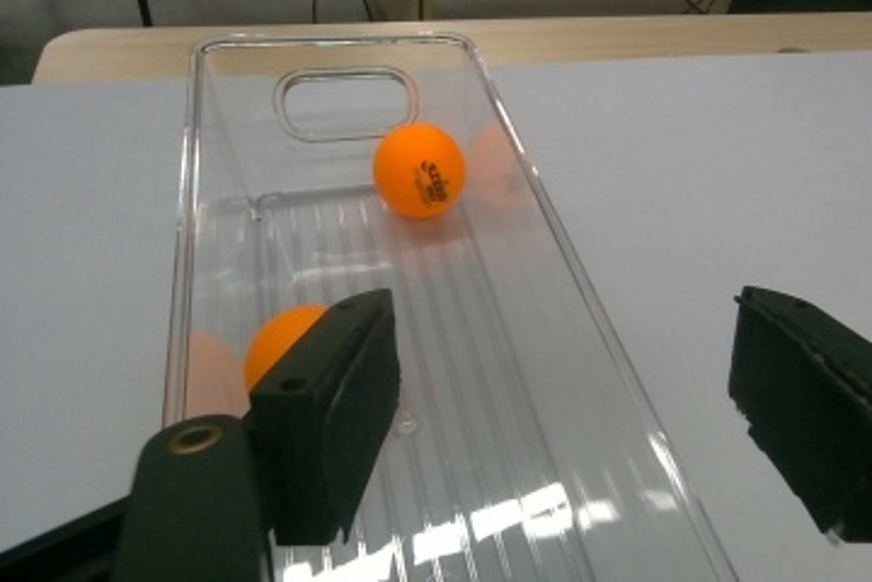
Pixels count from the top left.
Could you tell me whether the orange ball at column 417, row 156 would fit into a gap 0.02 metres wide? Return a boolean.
False
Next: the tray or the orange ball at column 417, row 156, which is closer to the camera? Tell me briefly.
Looks like the tray.
